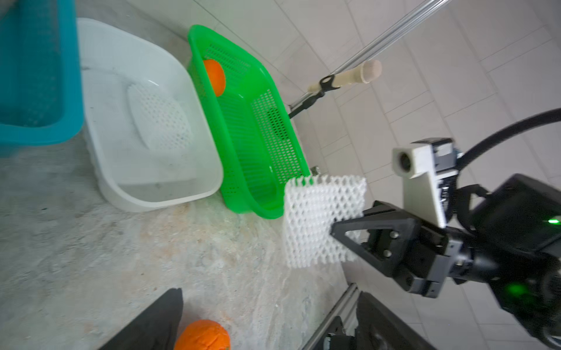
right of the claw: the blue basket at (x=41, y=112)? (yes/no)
no
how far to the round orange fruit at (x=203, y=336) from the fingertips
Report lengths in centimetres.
approx. 19.4 cm
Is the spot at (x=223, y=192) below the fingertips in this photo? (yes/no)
no
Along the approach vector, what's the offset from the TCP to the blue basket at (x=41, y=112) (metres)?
approx. 0.121 m
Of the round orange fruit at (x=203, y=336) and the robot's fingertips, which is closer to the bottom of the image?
the round orange fruit at (x=203, y=336)
